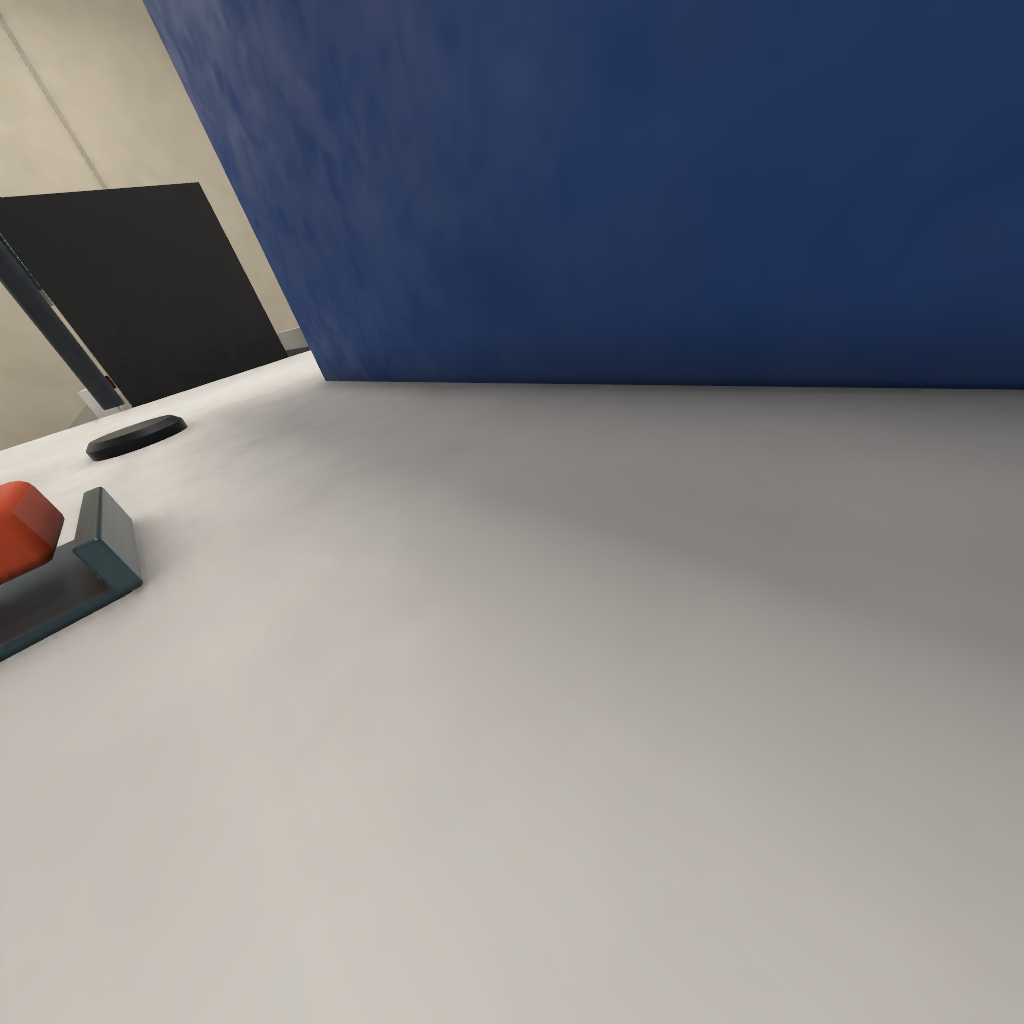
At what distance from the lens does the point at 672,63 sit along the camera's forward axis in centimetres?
16.4

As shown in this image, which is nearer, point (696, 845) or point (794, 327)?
point (696, 845)

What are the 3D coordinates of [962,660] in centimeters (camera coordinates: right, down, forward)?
(8.6, 2.8, 7.5)

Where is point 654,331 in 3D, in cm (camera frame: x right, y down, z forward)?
(8.2, -10.4, 22.6)

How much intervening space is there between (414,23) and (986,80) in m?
0.274

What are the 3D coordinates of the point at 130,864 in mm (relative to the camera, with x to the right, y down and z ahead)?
(-78, 72, 80)

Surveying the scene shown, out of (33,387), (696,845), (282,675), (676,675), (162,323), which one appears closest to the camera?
(696,845)

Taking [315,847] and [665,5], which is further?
[665,5]

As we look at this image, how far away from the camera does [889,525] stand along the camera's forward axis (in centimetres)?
10.7

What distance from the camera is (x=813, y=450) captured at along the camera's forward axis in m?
0.145

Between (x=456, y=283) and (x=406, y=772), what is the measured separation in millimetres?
331

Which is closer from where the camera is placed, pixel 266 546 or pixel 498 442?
pixel 266 546

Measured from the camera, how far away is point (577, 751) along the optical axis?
0.078 metres

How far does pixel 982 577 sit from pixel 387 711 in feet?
0.460

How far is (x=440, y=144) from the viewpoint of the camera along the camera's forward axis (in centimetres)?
25.7

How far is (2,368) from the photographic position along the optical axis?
112.54 inches

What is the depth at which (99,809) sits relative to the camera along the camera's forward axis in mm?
92

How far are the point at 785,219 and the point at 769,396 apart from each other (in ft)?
0.237

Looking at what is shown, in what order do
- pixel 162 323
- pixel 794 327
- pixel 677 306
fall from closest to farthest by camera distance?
pixel 794 327
pixel 677 306
pixel 162 323

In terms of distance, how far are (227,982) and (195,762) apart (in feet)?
0.162

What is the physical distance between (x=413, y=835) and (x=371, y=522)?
0.424 feet

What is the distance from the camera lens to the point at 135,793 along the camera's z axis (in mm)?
93

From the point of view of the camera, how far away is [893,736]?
68 millimetres
